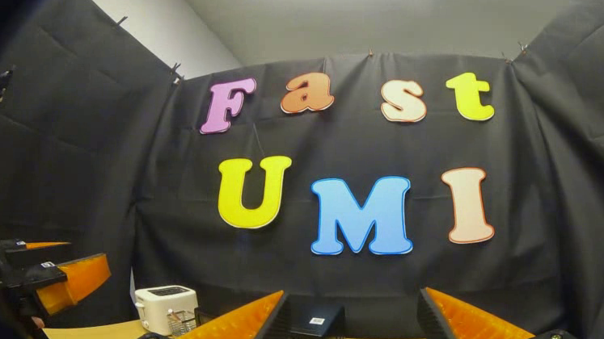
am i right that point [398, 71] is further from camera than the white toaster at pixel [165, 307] Yes.
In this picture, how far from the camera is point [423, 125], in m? 0.876 metres.
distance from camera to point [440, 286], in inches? 25.7 inches.
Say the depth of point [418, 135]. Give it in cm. 86.6 centimetres.
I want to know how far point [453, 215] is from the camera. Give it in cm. 72.4 centimetres.
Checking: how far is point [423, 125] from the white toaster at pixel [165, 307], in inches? 45.3 inches.
